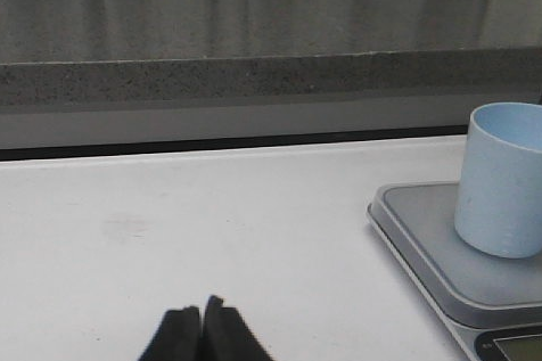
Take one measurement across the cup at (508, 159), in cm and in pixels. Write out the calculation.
Actual size ≈ 10.3 cm
Opposite edges: (508, 103), (508, 257)
Size in the image = 257 - 103 = 154 px
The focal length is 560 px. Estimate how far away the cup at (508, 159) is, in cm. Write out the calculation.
Distance from the camera = focal length × actual size / size in the image = 560 × 10.3 / 154 = 37.5 cm
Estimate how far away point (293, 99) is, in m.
0.57
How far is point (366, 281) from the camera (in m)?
0.40
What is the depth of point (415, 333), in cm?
36.1
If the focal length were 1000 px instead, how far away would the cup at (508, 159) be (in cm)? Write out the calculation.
Distance from the camera = focal length × actual size / size in the image = 1000 × 10.3 / 154 = 66.9 cm
